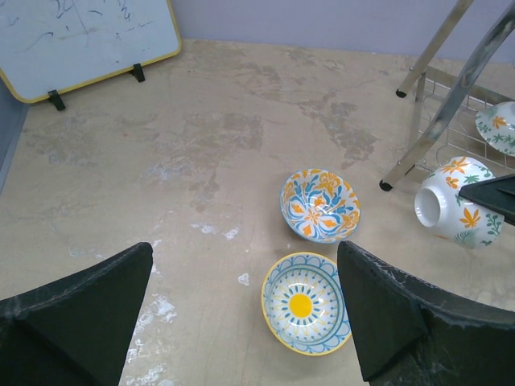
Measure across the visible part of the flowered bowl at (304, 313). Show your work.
True span ≈ 12.1 cm
Edges: (291, 254), (314, 355)
Apparent span = √((314 − 291)² + (355 − 254)²) = 104 px
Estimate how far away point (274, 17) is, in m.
0.654
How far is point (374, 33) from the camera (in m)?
0.706
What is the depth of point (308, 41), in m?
0.709
